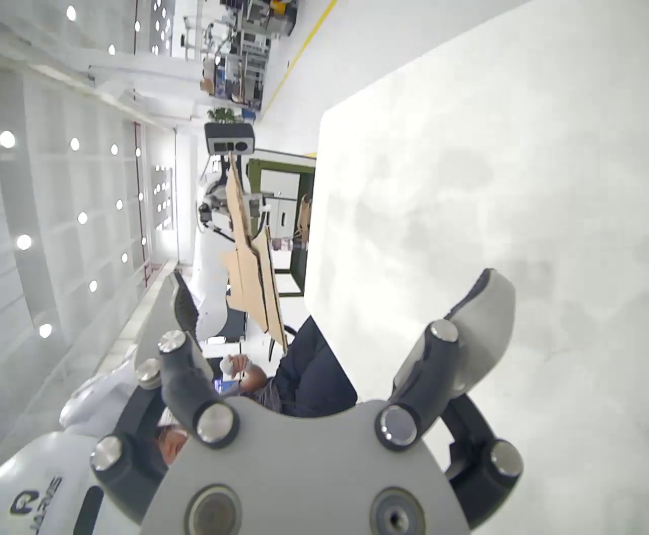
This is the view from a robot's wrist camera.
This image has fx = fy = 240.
So how much further back is pixel <330, 74> than pixel <428, 143>, then?
(a) 170 centimeters
(b) 242 centimeters
a

So how much further back is pixel <256, 13> than pixel <418, 32>, then?
(a) 74 centimeters
(b) 121 centimeters
(c) 197 centimeters
c

So how much further back is pixel <346, 345> than pixel <417, 331>, then?
(a) 38 centimeters
(b) 21 centimeters
(c) 12 centimeters
(d) 67 centimeters
b

Could you estimate how far pixel <111, 337> is from the camera?
(a) 1326 centimeters
(b) 829 centimeters
(c) 519 centimeters
c

Q: distance between pixel <330, 74> and pixel <417, 331>?
(a) 338 centimeters
(b) 163 centimeters
(c) 235 centimeters
c

Next, the distance between pixel <256, 13> and pixel <428, 143>.
(a) 424 centimeters
(b) 197 centimeters
(c) 289 centimeters
a

